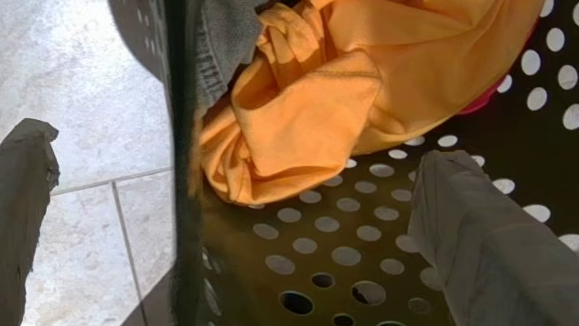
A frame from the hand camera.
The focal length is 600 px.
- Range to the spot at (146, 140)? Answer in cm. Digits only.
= 49.1
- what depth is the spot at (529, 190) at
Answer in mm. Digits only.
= 388
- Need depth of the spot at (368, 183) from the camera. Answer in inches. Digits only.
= 15.3
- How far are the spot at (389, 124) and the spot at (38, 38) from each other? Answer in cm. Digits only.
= 26.3
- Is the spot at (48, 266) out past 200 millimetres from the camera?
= Yes.
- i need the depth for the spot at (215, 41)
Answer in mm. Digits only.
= 309
